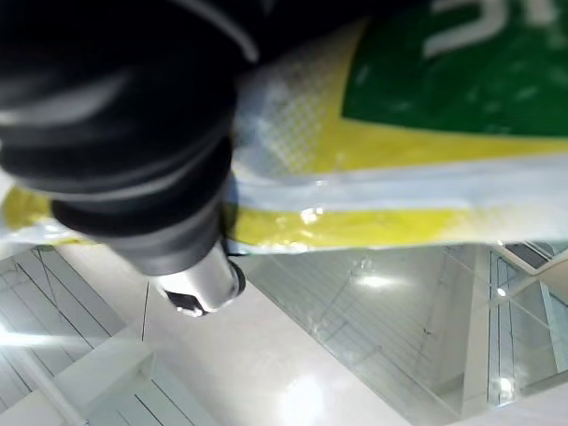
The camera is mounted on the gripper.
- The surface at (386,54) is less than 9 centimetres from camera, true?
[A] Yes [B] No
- [A] Yes
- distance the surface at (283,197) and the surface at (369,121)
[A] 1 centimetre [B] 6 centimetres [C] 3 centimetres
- [C] 3 centimetres
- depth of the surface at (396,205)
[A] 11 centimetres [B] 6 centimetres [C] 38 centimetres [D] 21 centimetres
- [B] 6 centimetres
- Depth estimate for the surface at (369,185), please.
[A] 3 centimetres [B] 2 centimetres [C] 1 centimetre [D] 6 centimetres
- [D] 6 centimetres
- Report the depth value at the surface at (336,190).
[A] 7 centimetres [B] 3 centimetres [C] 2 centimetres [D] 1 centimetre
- [A] 7 centimetres
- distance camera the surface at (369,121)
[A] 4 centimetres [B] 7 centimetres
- [B] 7 centimetres
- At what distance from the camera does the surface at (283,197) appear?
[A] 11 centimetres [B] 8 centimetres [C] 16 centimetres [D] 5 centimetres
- [B] 8 centimetres
